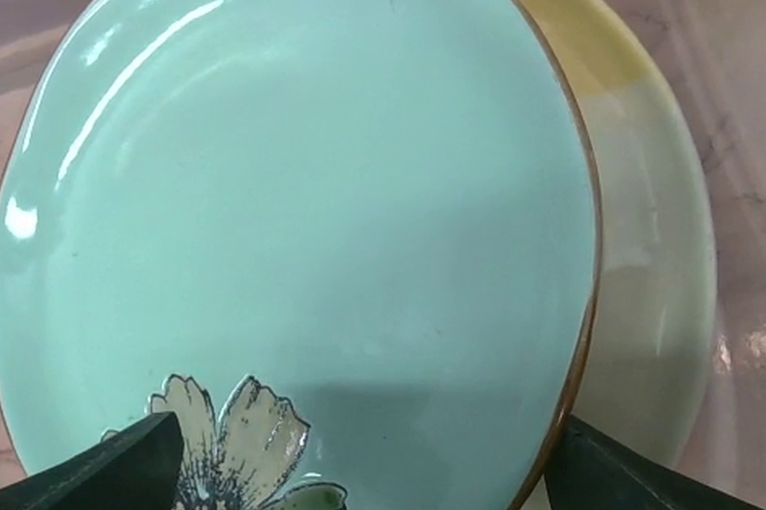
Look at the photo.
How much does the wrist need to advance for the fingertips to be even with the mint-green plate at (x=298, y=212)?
Approx. 0.057 m.
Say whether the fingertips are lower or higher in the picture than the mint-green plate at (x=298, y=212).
Lower.
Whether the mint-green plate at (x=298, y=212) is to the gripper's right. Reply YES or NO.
NO
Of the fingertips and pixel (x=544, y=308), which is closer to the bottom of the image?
The fingertips.
